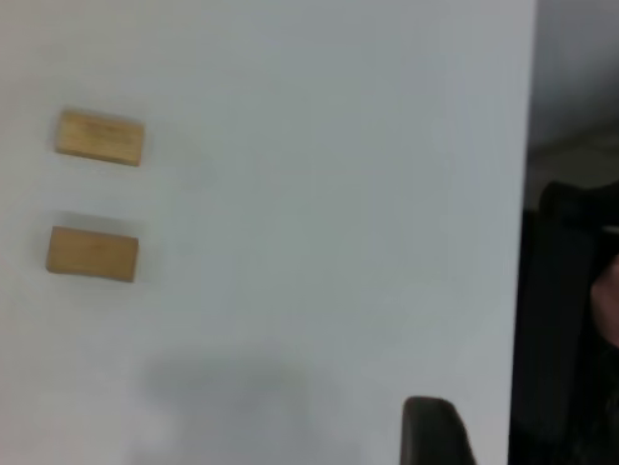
(1) what's the real distance the flat block at (x=99, y=136) to the arched block at (x=94, y=253)
A. 17 centimetres B. 9 centimetres
Solution: B.
(2) Give me the range from the camera to the arched block at (x=94, y=253).
A. 196 centimetres B. 28 centimetres C. 103 centimetres D. 54 centimetres
Solution: D.
(3) Depth of the surface at (x=466, y=209) from the viewer?
A. 130 centimetres B. 522 centimetres C. 260 centimetres D. 65 centimetres
Solution: D.
(4) Depth of the flat block at (x=99, y=136) from the viewer?
A. 20 centimetres B. 57 centimetres C. 33 centimetres D. 97 centimetres
Solution: B.
(5) Camera distance of the surface at (x=355, y=189)?
A. 242 centimetres B. 62 centimetres C. 123 centimetres D. 477 centimetres
Solution: B.
(6) Estimate, in the real 3D scene, the distance from the surface at (x=77, y=259) to the surface at (x=101, y=139).
A. 16 centimetres B. 26 centimetres C. 10 centimetres D. 6 centimetres
Solution: C.
(7) From the camera, how far is the surface at (x=214, y=201)?
A. 7 centimetres B. 14 centimetres C. 29 centimetres D. 59 centimetres
Solution: D.
(8) What is the distance between the camera and the surface at (x=56, y=194)?
A. 56 centimetres B. 26 centimetres
Solution: A.
